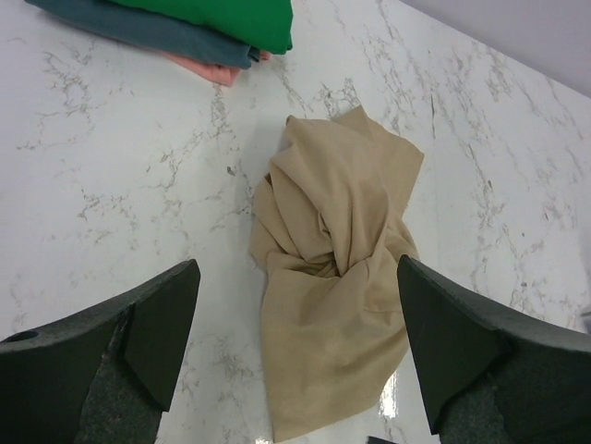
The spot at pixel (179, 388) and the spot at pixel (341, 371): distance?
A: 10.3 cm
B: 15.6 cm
B
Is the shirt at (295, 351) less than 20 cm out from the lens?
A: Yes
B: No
B
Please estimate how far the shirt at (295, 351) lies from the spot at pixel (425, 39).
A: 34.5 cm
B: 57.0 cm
B
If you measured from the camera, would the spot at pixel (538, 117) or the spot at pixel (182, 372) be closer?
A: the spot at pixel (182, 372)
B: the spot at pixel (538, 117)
A
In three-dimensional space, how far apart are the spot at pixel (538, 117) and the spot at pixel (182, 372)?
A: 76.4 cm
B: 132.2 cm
A
